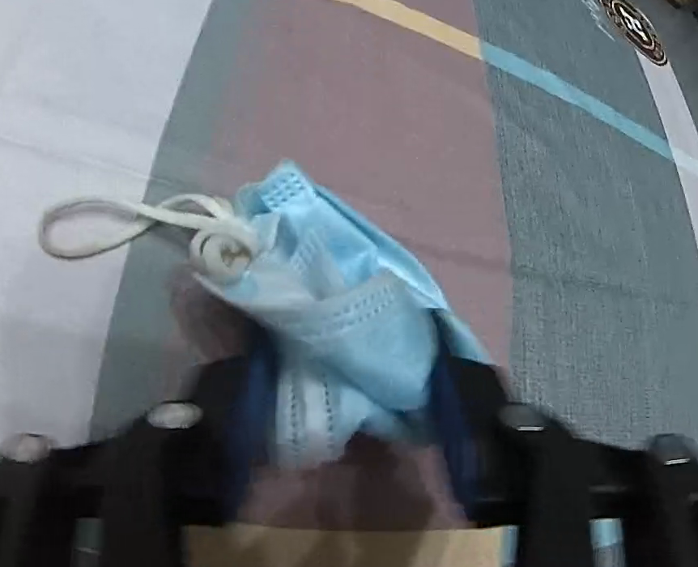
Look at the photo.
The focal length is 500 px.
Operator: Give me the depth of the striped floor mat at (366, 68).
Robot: 17.3 cm
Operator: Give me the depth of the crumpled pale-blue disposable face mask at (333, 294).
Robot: 10.3 cm
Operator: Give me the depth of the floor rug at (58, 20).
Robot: 12.9 cm
